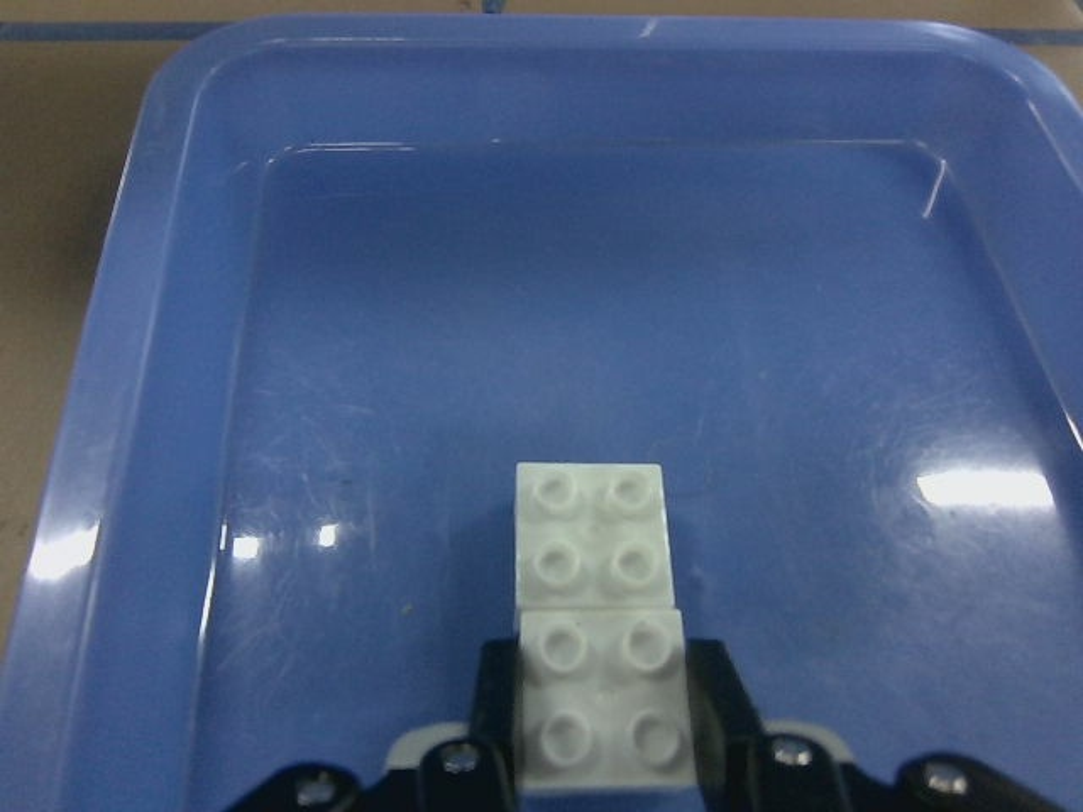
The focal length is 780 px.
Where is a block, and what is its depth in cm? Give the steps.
Location: (593, 540)
Edges: (516, 537), (667, 537)
Apparent span = 667 − 516 = 151 px
True span ≈ 3.1 cm
Distance from the camera = focal length × true span ÷ apparent span = 780 × 3.1 ÷ 151 = 16.0 cm
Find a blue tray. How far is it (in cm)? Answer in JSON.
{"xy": [762, 257], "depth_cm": 23.3}
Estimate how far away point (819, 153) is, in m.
0.258
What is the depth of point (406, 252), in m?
0.225
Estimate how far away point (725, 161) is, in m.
0.253
